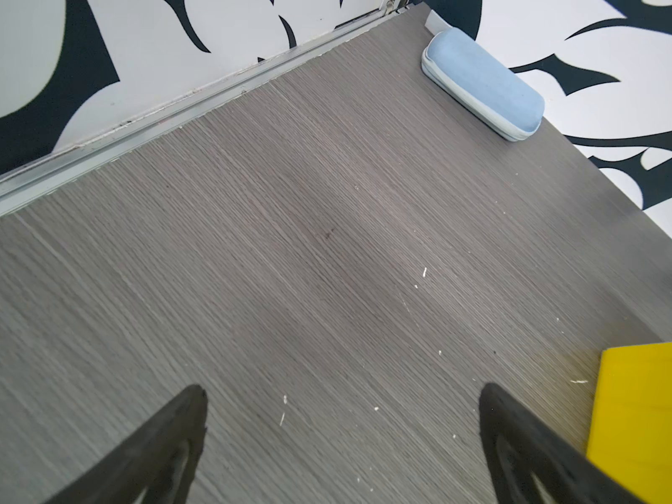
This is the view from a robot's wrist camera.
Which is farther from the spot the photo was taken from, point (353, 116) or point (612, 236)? Point (612, 236).
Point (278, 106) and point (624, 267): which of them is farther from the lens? Point (624, 267).
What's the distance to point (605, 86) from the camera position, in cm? Approx. 42 cm.
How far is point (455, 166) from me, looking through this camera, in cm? Approx. 34 cm.
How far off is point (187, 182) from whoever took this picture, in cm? Approx. 23 cm.
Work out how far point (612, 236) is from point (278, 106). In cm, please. Approx. 47 cm.
